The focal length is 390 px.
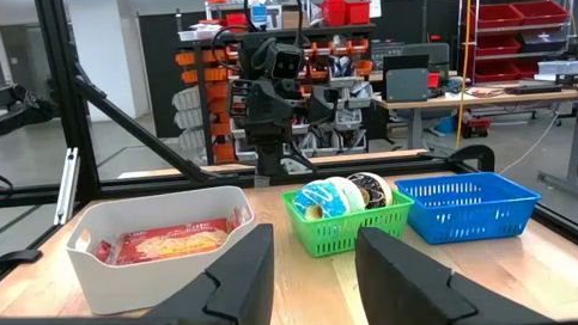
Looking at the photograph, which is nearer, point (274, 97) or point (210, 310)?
point (210, 310)

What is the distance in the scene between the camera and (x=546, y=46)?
4.260 meters

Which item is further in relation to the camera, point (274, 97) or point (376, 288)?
point (274, 97)

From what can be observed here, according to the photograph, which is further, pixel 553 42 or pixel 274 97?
pixel 553 42

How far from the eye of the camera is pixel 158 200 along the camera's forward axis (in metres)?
0.503

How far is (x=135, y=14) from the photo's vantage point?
449.0cm

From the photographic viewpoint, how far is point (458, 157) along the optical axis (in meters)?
0.782

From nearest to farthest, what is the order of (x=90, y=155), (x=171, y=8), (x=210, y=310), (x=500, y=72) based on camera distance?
(x=210, y=310)
(x=90, y=155)
(x=500, y=72)
(x=171, y=8)

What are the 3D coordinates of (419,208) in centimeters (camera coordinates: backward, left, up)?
(-49.4, -16.5, -5.9)

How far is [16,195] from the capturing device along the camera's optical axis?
748 millimetres

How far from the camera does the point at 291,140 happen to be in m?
0.762

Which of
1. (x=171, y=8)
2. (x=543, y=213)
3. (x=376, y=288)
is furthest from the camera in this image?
(x=171, y=8)

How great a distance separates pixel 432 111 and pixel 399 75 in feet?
1.442

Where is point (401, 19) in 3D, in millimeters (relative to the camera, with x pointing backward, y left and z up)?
(-4199, -1196, 1524)

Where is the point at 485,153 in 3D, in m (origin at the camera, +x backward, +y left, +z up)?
(-0.781, -0.390, 0.017)

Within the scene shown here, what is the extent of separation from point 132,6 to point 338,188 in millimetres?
4792

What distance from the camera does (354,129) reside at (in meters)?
2.389

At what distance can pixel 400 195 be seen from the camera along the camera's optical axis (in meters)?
0.523

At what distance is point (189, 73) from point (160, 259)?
2.901 m

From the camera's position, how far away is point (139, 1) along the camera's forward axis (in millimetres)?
4484

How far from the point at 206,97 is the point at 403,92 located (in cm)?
146.7

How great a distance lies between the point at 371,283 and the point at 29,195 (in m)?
0.851

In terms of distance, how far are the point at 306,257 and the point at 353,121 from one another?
6.267 feet
